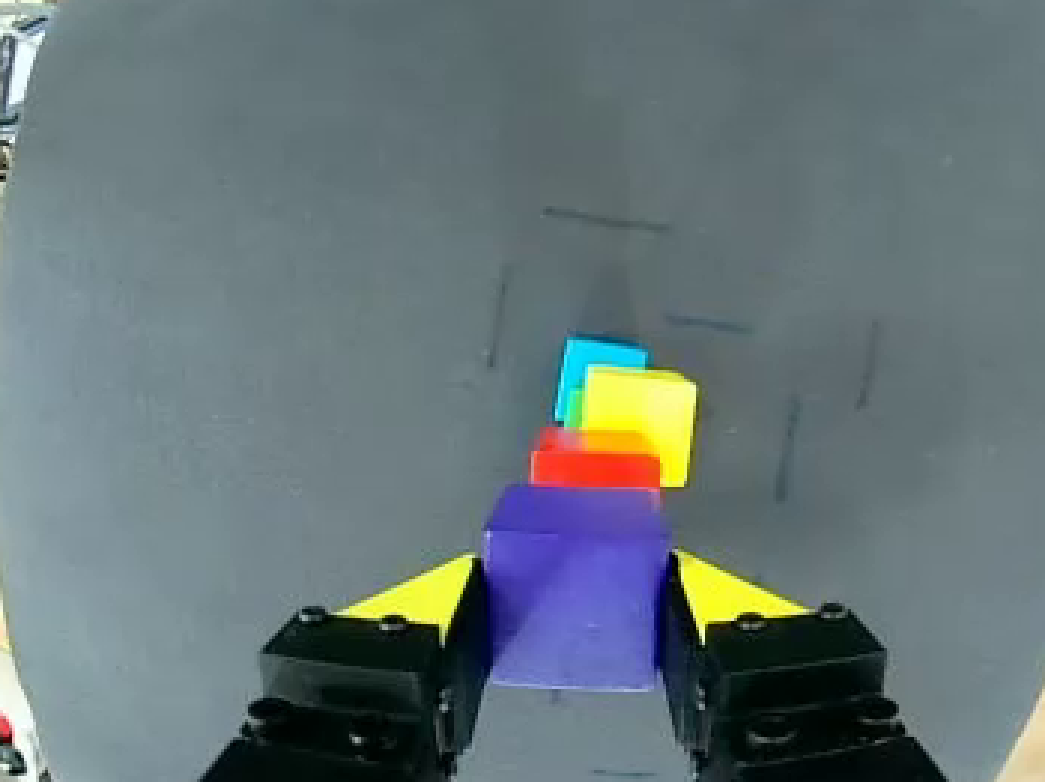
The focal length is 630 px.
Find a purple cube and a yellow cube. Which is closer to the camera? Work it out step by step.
Purple cube: pixel (571, 556), depth ≈ 9.5 cm
Yellow cube: pixel (652, 401), depth ≈ 17.3 cm
Compare the depths: 9.5 < 17.3
Closer to the camera: purple cube
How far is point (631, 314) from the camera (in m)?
0.260
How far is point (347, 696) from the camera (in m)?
0.065
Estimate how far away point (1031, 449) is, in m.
0.261
